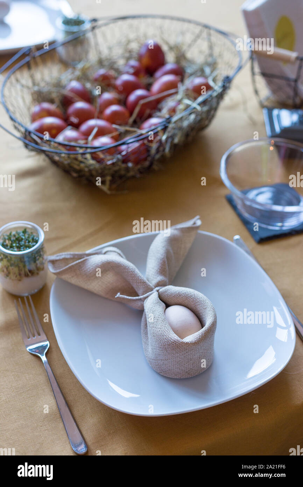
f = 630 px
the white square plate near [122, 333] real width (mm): 244
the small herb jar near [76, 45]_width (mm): 55
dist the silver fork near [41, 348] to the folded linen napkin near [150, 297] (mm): 134
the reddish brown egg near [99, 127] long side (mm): 53
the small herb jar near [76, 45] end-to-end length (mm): 82
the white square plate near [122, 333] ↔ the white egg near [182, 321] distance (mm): 79
